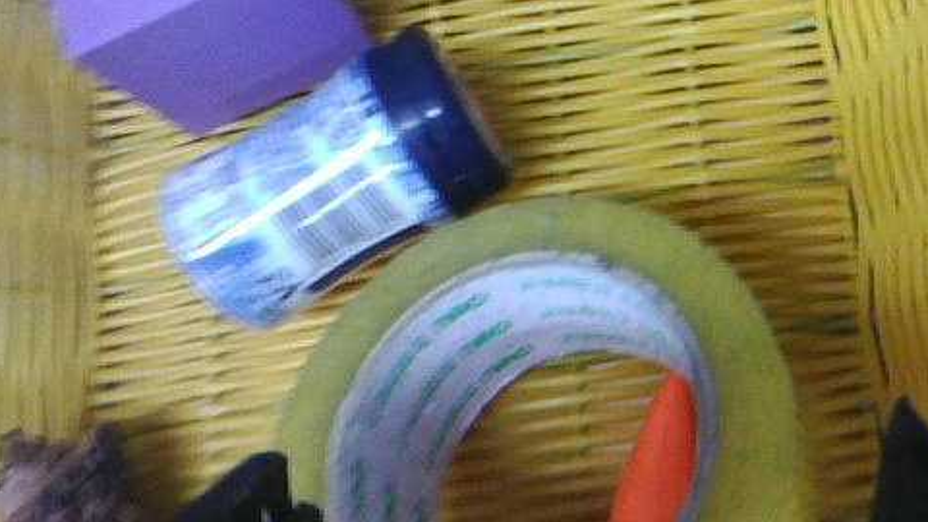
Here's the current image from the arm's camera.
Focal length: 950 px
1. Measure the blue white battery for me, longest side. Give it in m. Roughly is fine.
approximately 0.08 m
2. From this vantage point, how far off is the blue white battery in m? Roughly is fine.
approximately 0.23 m
